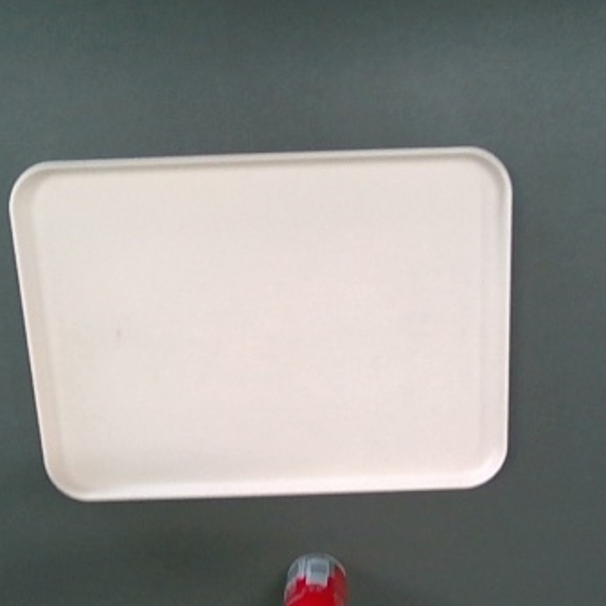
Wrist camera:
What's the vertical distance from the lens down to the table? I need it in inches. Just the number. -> 21.7
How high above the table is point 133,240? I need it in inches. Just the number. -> 0.0
